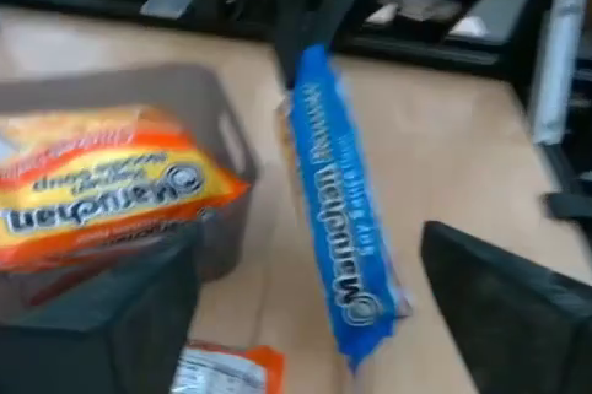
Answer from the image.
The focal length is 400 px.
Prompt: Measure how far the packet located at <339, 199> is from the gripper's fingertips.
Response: It's 1.8 in.

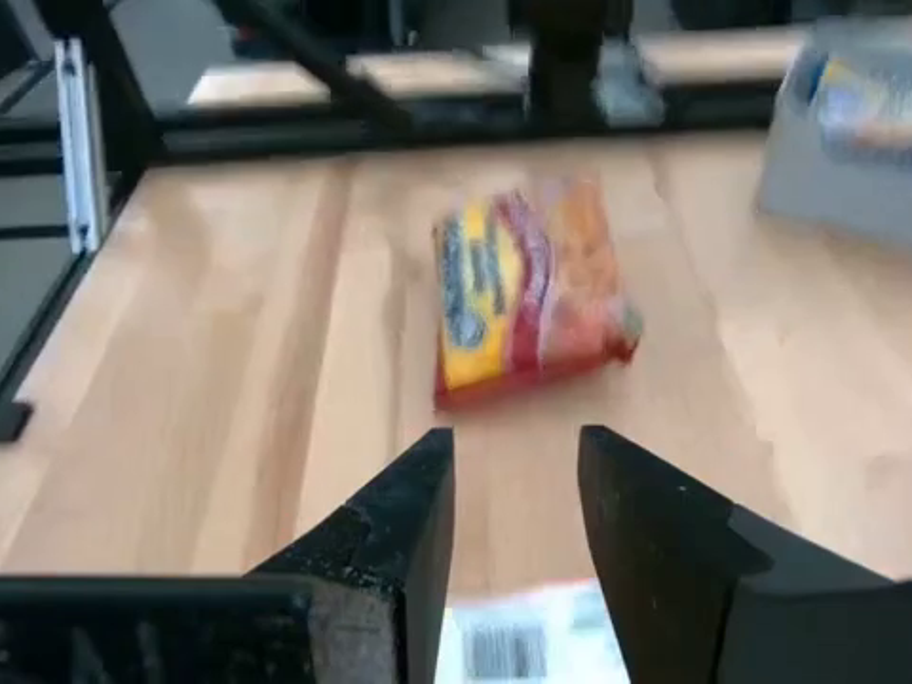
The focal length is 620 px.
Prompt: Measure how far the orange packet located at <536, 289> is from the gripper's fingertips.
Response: It's 9.0 in.

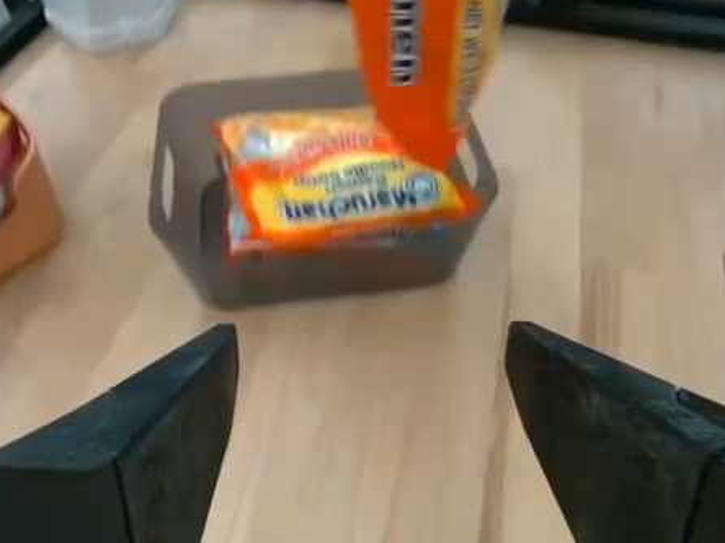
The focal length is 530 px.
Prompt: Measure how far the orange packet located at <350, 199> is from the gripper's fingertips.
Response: It's 7.6 in.

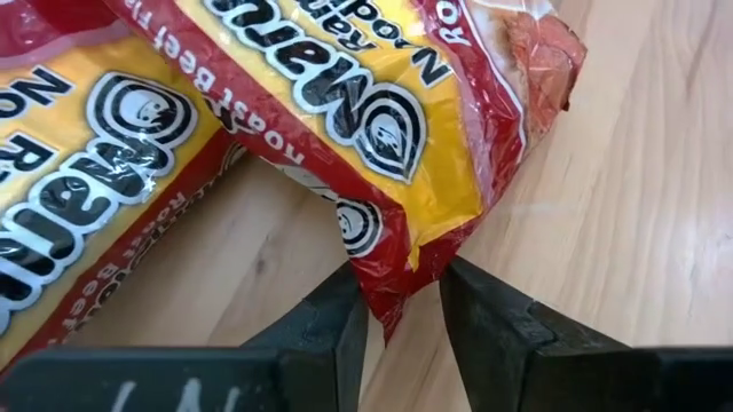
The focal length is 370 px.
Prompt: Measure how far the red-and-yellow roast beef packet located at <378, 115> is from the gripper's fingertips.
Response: It's 2.0 in.

